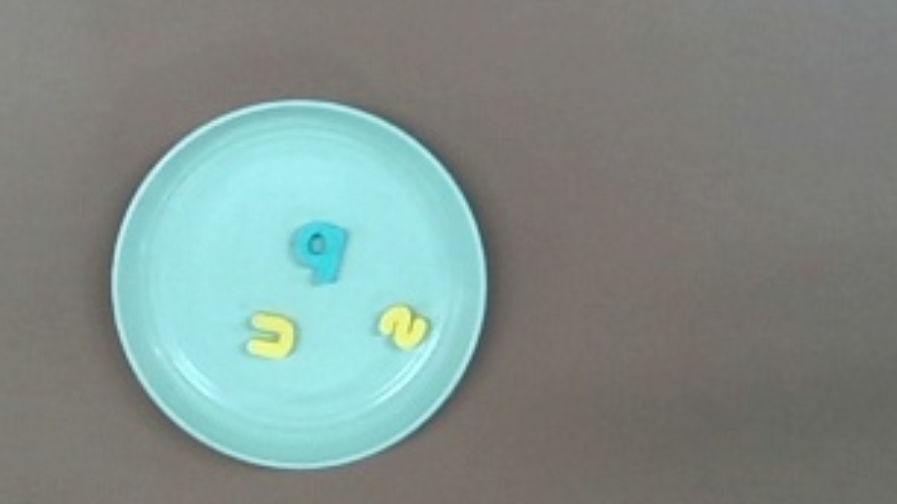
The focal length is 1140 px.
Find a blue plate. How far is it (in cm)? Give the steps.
Position in the image: (297, 268)
Opposite edges: (112, 285), (485, 285)
Apparent size = 485 - 112 = 373 px
Physical size ~ 19.9 cm
Depth = focal length * physical size / apparent size = 1140 * 19.9 / 373 = 60.8 cm
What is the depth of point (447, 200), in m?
0.607
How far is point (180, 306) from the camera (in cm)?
62.5
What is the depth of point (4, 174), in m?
0.624
